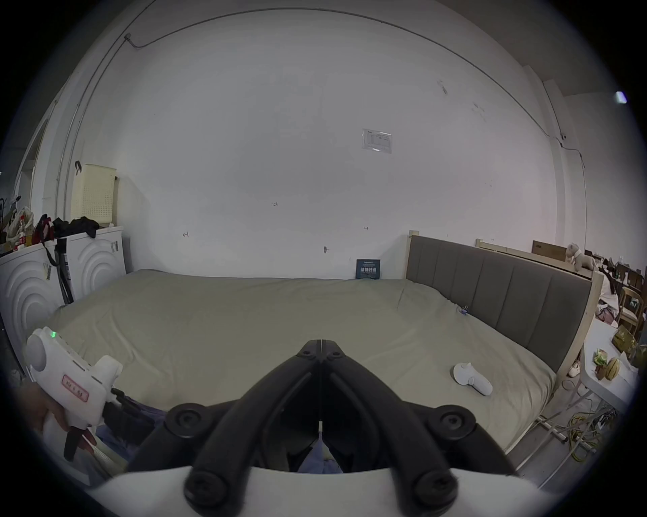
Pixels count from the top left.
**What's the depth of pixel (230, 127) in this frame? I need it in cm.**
about 99.8 centimeters

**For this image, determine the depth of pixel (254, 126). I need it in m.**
about 1.024 meters

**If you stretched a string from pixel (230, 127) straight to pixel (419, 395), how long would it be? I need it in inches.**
about 64.0 inches

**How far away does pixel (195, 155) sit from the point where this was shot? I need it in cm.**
about 100.1 centimeters

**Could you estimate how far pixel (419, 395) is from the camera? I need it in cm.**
about 33.5 centimeters

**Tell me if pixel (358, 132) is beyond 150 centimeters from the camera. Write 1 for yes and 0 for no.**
0

